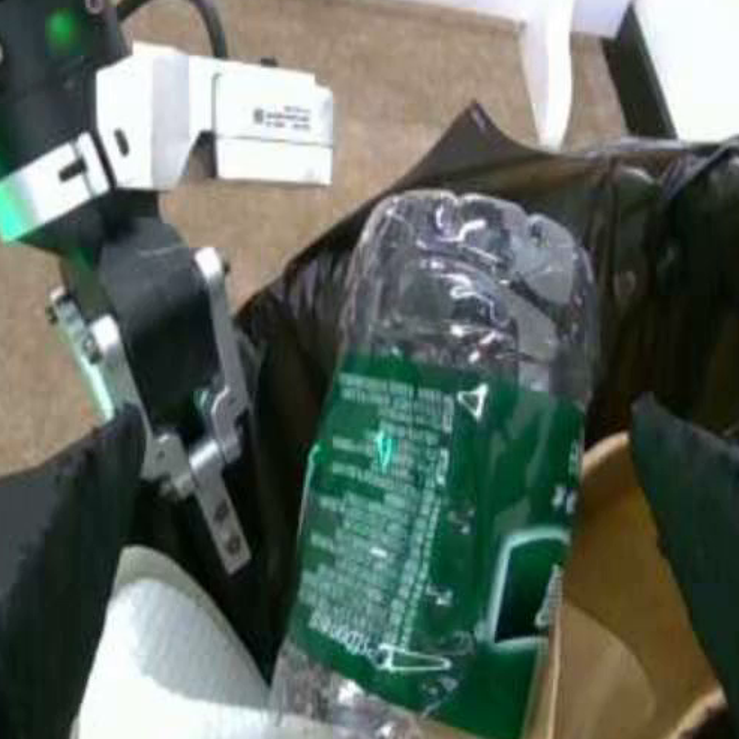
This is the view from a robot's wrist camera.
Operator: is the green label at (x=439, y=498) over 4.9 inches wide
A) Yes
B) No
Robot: B) No
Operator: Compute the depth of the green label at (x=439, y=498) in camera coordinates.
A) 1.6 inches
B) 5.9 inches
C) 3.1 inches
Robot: B) 5.9 inches
